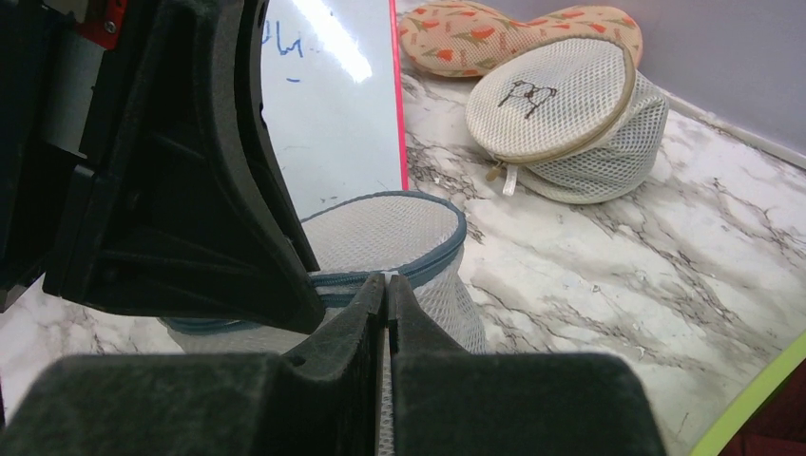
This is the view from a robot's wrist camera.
[request] Scanning sideways across the image, starting from which edge, right or left, would the laundry bag near 566,111 turn up sooner?
[reply] Right.
[request] Viewed in portrait after a clockwise quarter-turn, does the laundry bag near 566,111 lie toward the top or bottom?
[reply] Bottom.
